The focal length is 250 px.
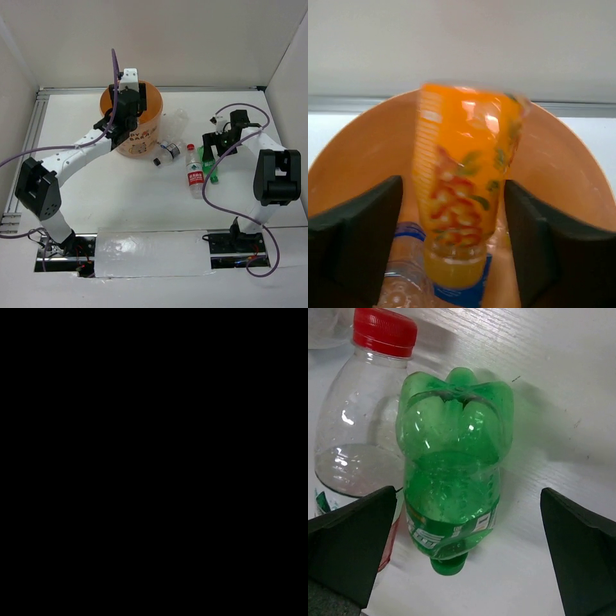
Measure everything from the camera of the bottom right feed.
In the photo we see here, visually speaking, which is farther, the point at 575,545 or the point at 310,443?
the point at 310,443

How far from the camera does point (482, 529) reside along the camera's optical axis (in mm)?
155

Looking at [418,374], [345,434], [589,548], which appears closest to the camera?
[589,548]

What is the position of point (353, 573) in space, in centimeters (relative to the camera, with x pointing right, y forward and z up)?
(-4.4, 10.4, -4.5)

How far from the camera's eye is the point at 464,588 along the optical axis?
0.805 feet

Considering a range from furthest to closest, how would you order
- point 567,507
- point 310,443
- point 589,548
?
point 310,443 > point 567,507 > point 589,548

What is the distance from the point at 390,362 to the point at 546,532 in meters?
0.124

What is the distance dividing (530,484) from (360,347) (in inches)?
5.24

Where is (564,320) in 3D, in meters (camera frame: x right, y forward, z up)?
(0.055, 0.130, 0.076)

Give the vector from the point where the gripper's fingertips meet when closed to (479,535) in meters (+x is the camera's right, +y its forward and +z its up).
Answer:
(0.008, 0.009, -0.028)

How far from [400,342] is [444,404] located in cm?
4.5

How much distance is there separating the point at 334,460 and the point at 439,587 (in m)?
0.172

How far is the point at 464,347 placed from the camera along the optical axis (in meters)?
0.155

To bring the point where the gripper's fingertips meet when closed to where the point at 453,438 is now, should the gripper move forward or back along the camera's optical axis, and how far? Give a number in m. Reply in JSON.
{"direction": "back", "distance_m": 0.033}

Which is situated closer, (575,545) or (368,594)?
(575,545)

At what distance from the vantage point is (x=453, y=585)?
249 millimetres

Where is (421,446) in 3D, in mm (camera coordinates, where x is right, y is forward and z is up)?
(-19, 120, 7)

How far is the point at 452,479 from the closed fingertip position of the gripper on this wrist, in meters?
0.024

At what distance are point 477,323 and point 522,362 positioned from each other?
0.115 feet

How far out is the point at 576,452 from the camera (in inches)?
6.15

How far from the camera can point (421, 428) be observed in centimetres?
11.7

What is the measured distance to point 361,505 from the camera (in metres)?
0.113

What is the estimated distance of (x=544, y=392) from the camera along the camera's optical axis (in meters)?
0.149

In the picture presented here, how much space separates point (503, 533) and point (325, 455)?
14.0 cm

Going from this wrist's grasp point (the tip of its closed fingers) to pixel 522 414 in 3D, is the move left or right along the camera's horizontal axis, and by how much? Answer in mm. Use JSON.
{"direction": "right", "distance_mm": 36}

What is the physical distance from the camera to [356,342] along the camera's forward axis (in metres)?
0.131

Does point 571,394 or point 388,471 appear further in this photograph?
point 388,471
